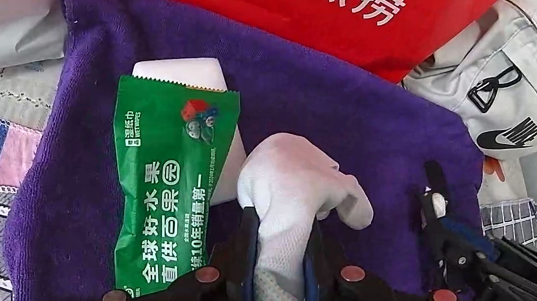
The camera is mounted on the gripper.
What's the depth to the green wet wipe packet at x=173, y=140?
12.5 cm
